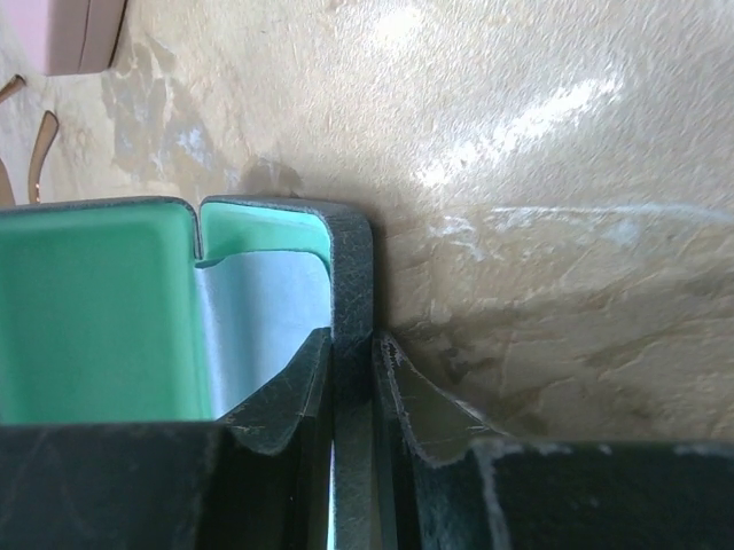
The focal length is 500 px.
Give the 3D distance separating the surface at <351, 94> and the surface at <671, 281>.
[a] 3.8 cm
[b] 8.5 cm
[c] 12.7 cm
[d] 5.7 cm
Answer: b
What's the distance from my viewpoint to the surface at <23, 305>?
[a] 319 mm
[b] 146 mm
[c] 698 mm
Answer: b
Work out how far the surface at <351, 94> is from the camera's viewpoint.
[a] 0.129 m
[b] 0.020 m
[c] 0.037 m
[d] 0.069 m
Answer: a
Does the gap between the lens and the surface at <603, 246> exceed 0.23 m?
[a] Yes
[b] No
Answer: b
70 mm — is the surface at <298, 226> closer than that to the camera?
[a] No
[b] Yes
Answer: a
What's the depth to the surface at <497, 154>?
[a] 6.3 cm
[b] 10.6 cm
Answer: b
